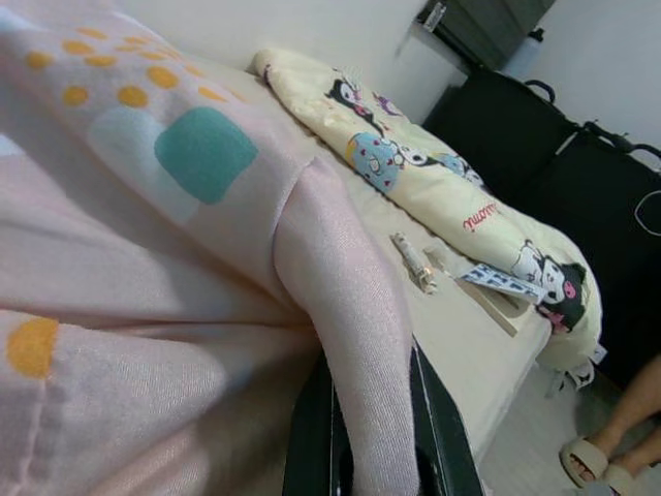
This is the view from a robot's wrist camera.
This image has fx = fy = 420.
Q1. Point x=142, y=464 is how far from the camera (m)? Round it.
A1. 0.07m.

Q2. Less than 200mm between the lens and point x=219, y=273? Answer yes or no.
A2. Yes.

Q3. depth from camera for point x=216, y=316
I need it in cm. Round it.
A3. 9cm.

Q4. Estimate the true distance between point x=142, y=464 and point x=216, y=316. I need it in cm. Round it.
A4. 3cm.

